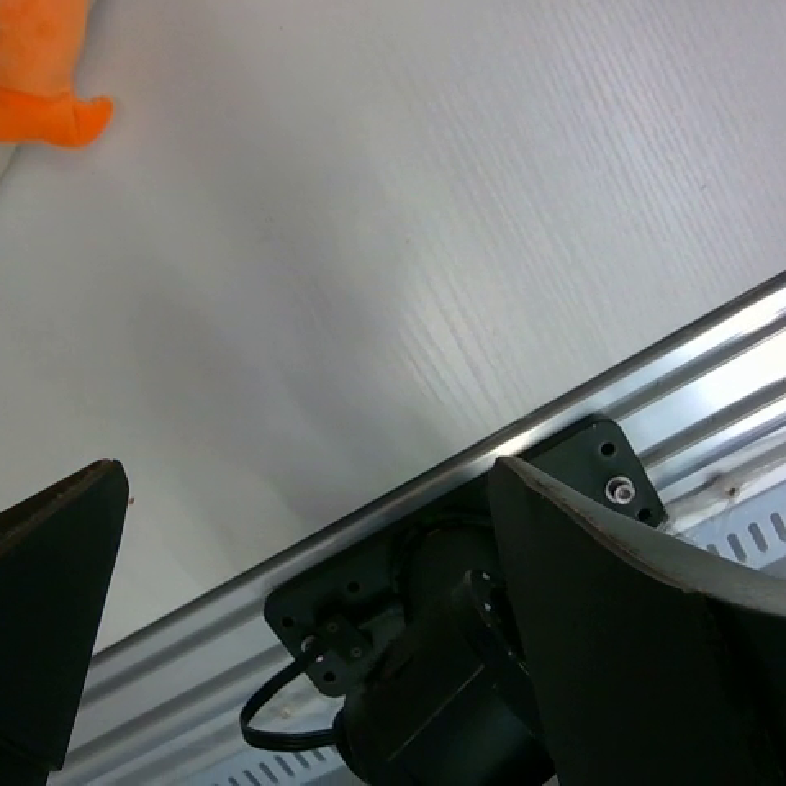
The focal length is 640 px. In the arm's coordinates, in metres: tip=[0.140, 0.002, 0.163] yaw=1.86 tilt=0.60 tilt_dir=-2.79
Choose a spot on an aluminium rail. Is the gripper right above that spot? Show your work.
Aluminium rail: pixel (714, 393)
Going straight down, the gripper lands at: (324, 346)
Error right in the picture ≈ 0.184 m
Error up in the picture ≈ -0.023 m
Picture right, in the arm's axes = (cos(yaw), sin(yaw)) = (cos(1.86), sin(1.86)) = (-0.285, 0.958)
Picture up, in the arm's axes = (-sin(yaw), cos(yaw)) = (-0.958, -0.285)
Move = error right × picture right + error up × picture up = 0.184 × (-0.285, 0.958) + (-0.023) × (-0.958, -0.285) = (-0.030, 0.183) m
Goal = tip + move = (0.140, 0.002) + (-0.030, 0.183) = (0.110, 0.185) m
Length of the move = √((-0.030)² + 0.183²) = 0.185 m
Lined up (within 0.02 m)? 0.185 ≥ 0.02, so no
